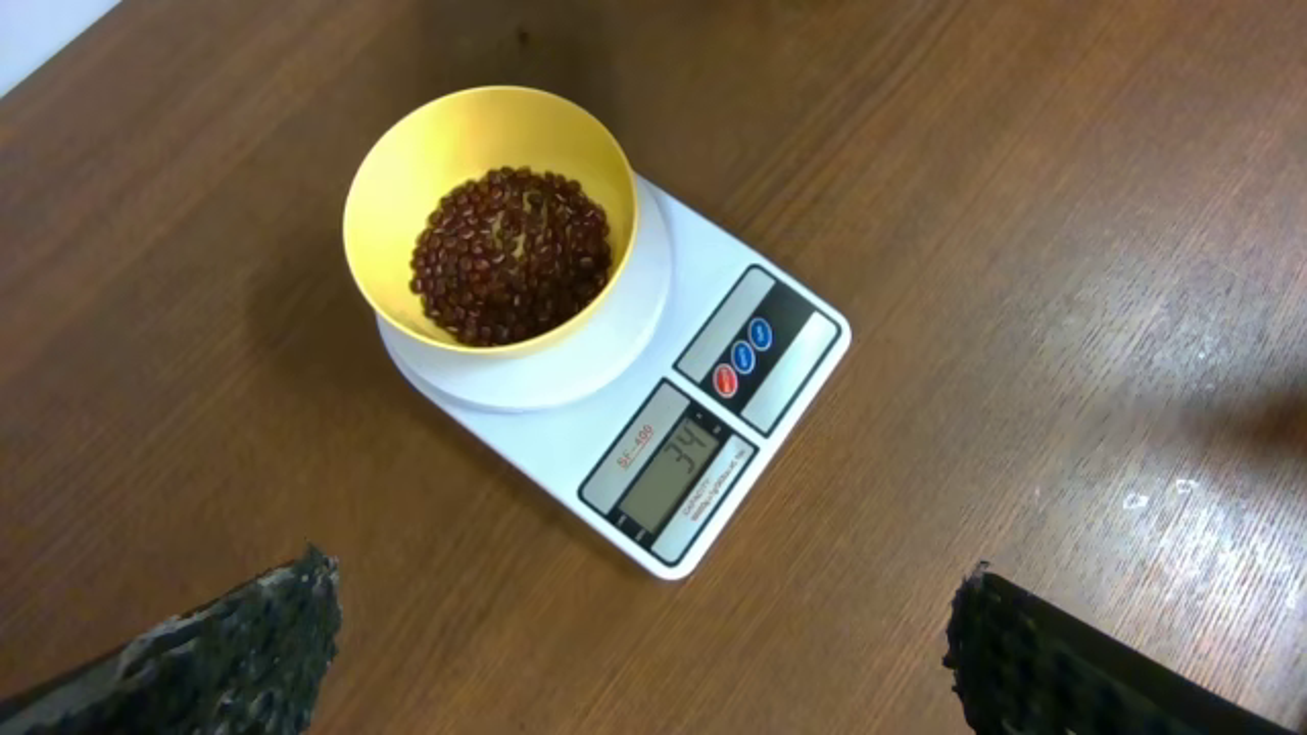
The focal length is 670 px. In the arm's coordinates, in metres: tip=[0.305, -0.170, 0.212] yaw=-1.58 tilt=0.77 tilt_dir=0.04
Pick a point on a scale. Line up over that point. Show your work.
Scale: at (705, 246)
Going straight down, the gripper lands at: (674, 587)
Error right in the picture ~ 0.017 m
Error up in the picture ~ 0.162 m
Picture right, in the arm's axes = (cos(yaw), sin(yaw)) = (cos(-1.58), sin(-1.58)) = (-0.009, -1.000)
Picture up, in the arm's axes = (-sin(yaw), cos(yaw)) = (1.000, -0.009)
Move = error right * picture right + error up * picture up = 0.017 * (-0.009, -1.000) + 0.162 * (1.000, -0.009) = (0.162, -0.018) m
New position = tip + move = (0.305, -0.170) + (0.162, -0.018) = (0.467, -0.188) m
Length of the move = sqrt(0.162**2 + (-0.018)**2) = 0.163 m
Lined up to begin with (within 0.02 m)? 0.163 >= 0.02, so no
